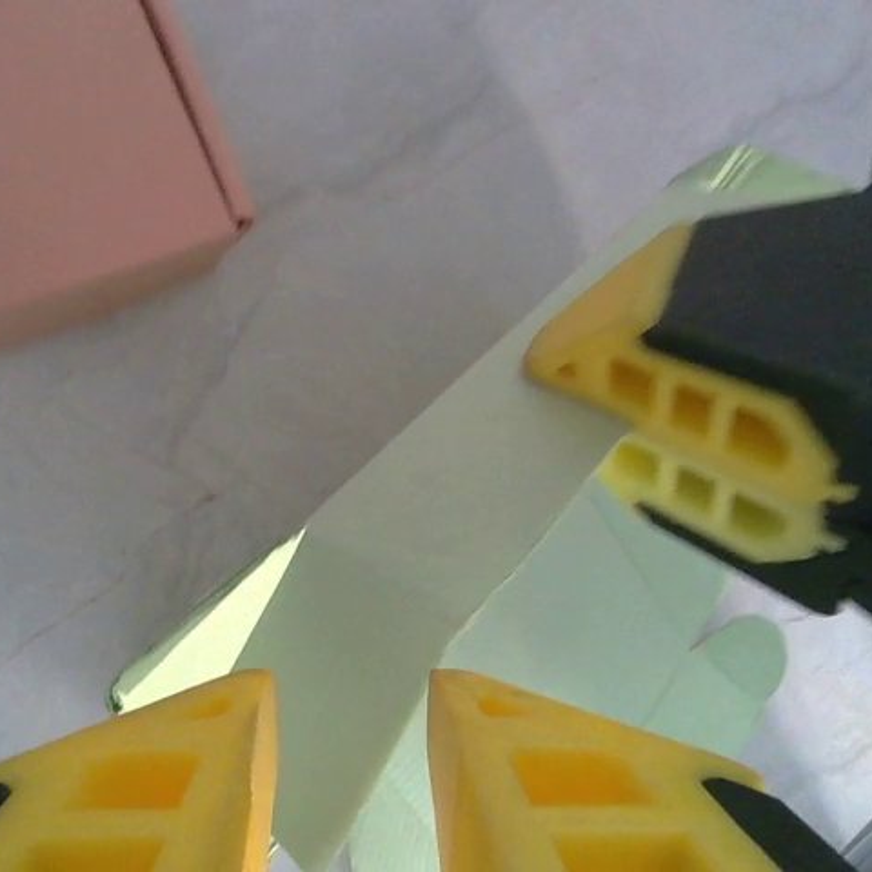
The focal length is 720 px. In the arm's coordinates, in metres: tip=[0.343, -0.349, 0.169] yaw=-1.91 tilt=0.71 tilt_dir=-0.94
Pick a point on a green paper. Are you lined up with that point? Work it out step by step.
Green paper: at (386, 600)
Going straight down, the gripper lands at: (253, 656)
Gap right in the picture ≈ 0.016 m
Gap up in the picture ≈ 0.011 m
Picture right, in the arm's axes = (cos(yaw), sin(yaw)) = (cos(-1.91), sin(-1.91)) = (-0.333, -0.943)
Picture up, in the arm's axes = (-sin(yaw), cos(yaw)) = (0.943, -0.333)
Move = gap right × picture right + gap up × picture up = 0.016 × (-0.333, -0.943) + 0.011 × (0.943, -0.333) = (0.005, -0.019) m
Goal = tip + move = (0.343, -0.349) + (0.005, -0.019) = (0.348, -0.368) m
Length of the move = √(0.005² + (-0.019)²) = 0.01965 m
Lined up (within 0.02 m)? 0.01965 < 0.02, so yes
